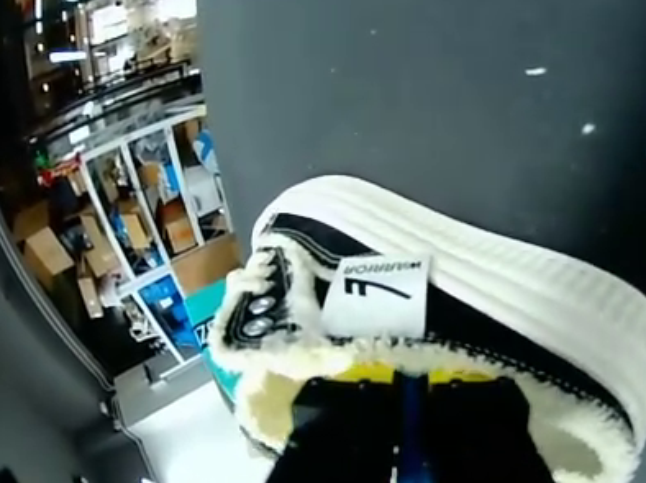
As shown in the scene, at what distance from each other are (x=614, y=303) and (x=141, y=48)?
5226 millimetres

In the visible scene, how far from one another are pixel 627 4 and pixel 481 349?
101 mm

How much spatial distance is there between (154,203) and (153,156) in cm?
46.9

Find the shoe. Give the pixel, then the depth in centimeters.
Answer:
(515, 305), 8.7 centimeters

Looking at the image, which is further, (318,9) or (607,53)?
(318,9)

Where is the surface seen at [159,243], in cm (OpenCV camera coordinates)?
(-136.9, 3.6, 263.7)

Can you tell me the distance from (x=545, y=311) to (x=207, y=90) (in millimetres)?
489

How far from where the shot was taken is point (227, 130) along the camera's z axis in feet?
1.33

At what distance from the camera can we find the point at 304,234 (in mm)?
173

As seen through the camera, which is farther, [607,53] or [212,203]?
[212,203]

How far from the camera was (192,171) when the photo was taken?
8.221 ft

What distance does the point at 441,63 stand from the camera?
0.347 ft

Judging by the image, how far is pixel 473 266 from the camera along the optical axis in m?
0.11

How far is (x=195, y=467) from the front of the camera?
2852 mm

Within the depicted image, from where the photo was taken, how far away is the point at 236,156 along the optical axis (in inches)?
16.01

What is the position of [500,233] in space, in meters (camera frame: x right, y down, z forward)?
(0.066, -0.002, 0.116)

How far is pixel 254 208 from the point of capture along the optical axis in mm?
415

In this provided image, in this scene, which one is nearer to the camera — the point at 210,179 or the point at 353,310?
the point at 353,310
